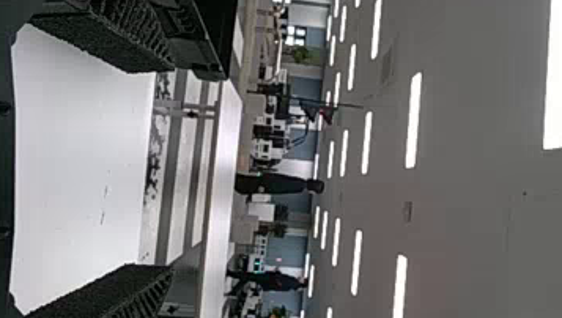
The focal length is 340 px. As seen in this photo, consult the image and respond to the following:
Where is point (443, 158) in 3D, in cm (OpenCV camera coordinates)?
(176.3, -0.8, 360.7)

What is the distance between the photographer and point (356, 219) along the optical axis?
7155mm

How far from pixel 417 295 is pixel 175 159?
3042mm

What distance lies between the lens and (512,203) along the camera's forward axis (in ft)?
7.885

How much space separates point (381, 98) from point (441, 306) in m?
3.999

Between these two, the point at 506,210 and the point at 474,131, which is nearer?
the point at 506,210

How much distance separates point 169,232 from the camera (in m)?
3.272

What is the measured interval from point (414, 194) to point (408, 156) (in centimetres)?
54.9

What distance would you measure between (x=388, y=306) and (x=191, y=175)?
3259mm

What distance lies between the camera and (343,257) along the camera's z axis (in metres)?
7.902

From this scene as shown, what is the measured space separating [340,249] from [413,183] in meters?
4.318

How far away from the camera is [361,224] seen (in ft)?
22.064

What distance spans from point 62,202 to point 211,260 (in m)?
1.056

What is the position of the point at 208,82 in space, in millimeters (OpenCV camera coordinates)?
(-891, -946, 4323)

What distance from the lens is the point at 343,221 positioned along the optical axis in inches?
329.37

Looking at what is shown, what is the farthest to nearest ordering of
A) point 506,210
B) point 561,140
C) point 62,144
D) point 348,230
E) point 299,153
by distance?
1. point 299,153
2. point 348,230
3. point 506,210
4. point 561,140
5. point 62,144

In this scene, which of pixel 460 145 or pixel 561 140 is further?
pixel 460 145

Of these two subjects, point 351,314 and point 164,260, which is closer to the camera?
point 164,260

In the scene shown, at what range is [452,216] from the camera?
3256 millimetres

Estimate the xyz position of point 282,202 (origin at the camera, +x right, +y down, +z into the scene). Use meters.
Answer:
(0.075, 1.599, 12.545)

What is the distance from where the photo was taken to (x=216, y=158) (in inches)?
51.24

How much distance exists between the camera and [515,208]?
7.740 ft

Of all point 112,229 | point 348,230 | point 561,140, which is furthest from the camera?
point 348,230
